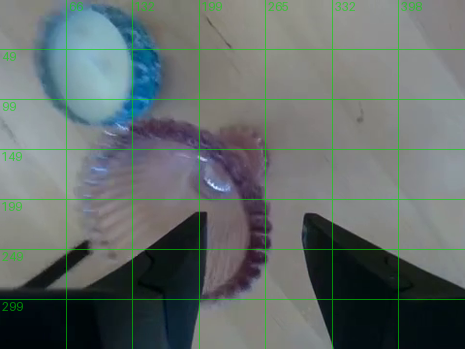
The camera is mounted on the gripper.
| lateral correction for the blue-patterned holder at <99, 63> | left |
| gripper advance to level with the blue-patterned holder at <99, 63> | 76 millimetres |
